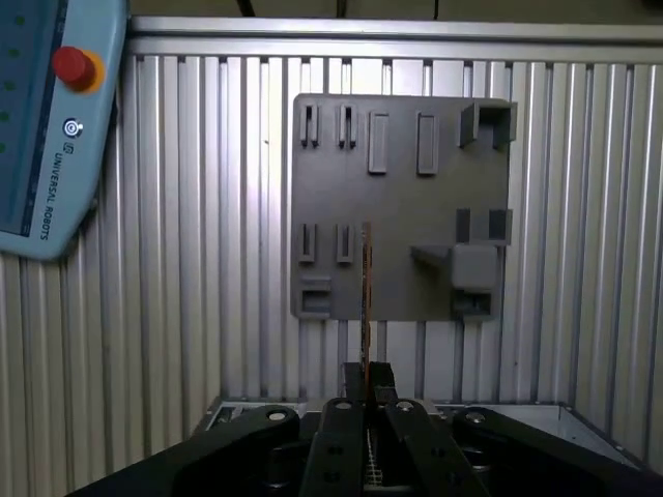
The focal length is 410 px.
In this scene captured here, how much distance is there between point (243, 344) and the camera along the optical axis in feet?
1.34

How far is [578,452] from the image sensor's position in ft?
0.30

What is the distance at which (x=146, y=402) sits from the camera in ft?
1.36

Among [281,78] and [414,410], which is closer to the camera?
[414,410]

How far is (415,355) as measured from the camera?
415 millimetres

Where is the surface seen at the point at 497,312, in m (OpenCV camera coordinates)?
(0.164, 0.059, 0.404)

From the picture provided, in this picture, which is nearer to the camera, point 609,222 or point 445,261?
point 445,261

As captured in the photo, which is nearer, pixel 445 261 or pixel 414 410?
pixel 414 410

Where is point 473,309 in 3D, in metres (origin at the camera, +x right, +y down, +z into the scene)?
(0.133, 0.053, 0.382)

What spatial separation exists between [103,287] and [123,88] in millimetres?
196

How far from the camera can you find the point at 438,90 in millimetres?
393

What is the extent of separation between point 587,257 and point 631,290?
5.7 centimetres

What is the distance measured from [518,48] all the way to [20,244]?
19.75 inches

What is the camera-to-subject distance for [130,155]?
396 millimetres

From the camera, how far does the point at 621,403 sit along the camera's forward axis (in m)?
0.42

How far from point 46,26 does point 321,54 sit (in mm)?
241

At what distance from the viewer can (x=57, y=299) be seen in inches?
15.91

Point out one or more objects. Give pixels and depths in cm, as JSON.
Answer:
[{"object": "grey fixture plate", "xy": [399, 176], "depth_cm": 39.2}, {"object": "pale blue teach pendant", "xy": [40, 125], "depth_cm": 35.9}]
